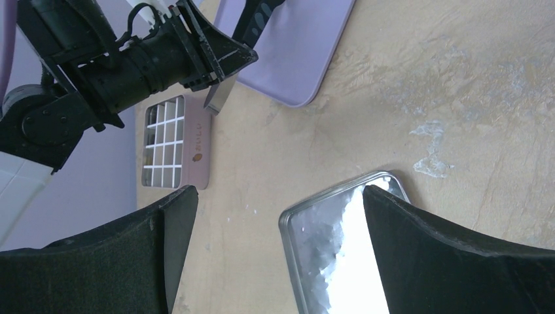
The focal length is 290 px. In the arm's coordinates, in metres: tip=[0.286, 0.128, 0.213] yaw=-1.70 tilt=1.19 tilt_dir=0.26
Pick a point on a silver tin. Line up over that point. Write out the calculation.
Silver tin: pixel (334, 274)
Where the gripper would land: (416, 195)
Gap right in the image ≈ -0.101 m
Gap up in the image ≈ -0.095 m
Image right, in the arm's axes = (cos(yaw), sin(yaw)) = (cos(-1.70), sin(-1.70)) = (-0.129, -0.992)
Image up, in the arm's axes = (-sin(yaw), cos(yaw)) = (0.992, -0.129)
Move = gap right × image right + gap up × image up = -0.101 × (-0.129, -0.992) + (-0.095) × (0.992, -0.129) = (-0.081, 0.112) m
New position = tip + move = (0.286, 0.128) + (-0.081, 0.112) = (0.205, 0.240) m
Distance to move = √((-0.081)² + 0.112²) = 0.138 m
Lined up already (within 0.02 m)? 0.138 ≥ 0.02, so no
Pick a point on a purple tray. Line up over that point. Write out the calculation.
Purple tray: pixel (301, 34)
Where the gripper would land: (416, 195)
Gap right in the image ≈ -0.141 m
Gap up in the image ≈ 0.235 m
Image right, in the arm's axes = (cos(yaw), sin(yaw)) = (cos(-1.70), sin(-1.70)) = (-0.129, -0.992)
Image up, in the arm's axes = (-sin(yaw), cos(yaw)) = (0.992, -0.129)
Move = gap right × image right + gap up × image up = -0.141 × (-0.129, -0.992) + 0.235 × (0.992, -0.129) = (0.251, 0.110) m
New position = tip + move = (0.286, 0.128) + (0.251, 0.110) = (0.537, 0.238) m
Distance to move = √(0.251² + 0.110²) = 0.274 m
Lined up already (within 0.02 m)? 0.274 ≥ 0.02, so no
